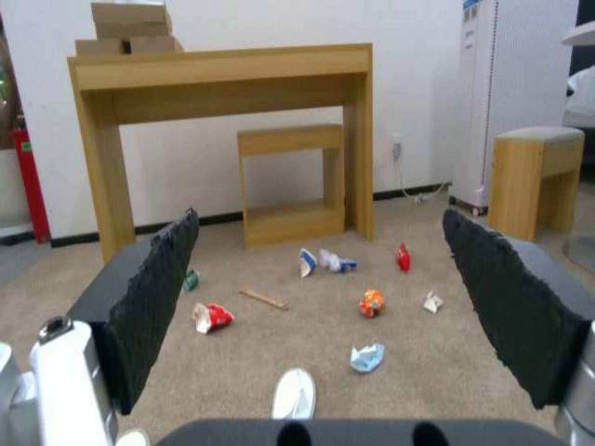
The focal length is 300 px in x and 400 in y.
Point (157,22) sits 1.31 metres from the camera.
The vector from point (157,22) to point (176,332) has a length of 1.01 metres.
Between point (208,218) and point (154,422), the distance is 1.41 metres.
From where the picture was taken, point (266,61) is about 1.42 metres away.
